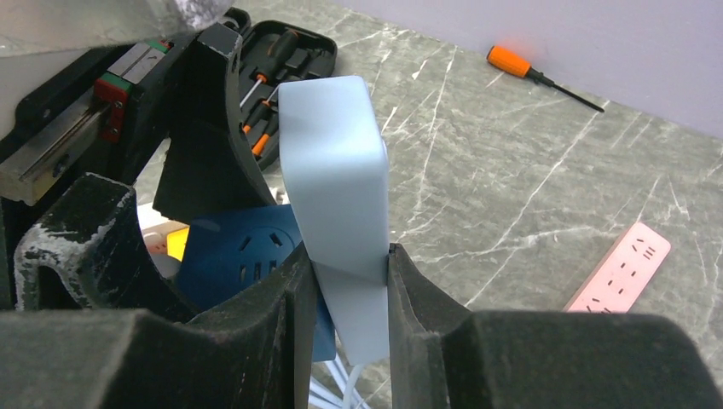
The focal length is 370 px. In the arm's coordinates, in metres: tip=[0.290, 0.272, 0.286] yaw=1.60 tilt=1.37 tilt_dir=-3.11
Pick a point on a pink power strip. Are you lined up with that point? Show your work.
Pink power strip: pixel (617, 273)
Where the gripper would land if lowered vertically: (353, 249)
Error right in the image: about 0.269 m
Error up in the image: about 0.068 m, ignoring height (the point only appears below the landing spot because of the viewpoint)
Image right, in the arm's axes = (cos(yaw), sin(yaw)) = (cos(1.60), sin(1.60)) = (-0.029, 1.000)
Image up, in the arm's axes = (-sin(yaw), cos(yaw)) = (-1.000, -0.029)
Move = error right * image right + error up * image up = 0.269 * (-0.029, 1.000) + 0.068 * (-1.000, -0.029) = (-0.076, 0.267) m
Goal = tip + move = (0.290, 0.272) + (-0.076, 0.267) = (0.214, 0.539) m
Length of the move = sqrt((-0.076)^2 + 0.267^2) = 0.278 m
Lined up (within 0.02 m)? 0.278 >= 0.02, so no
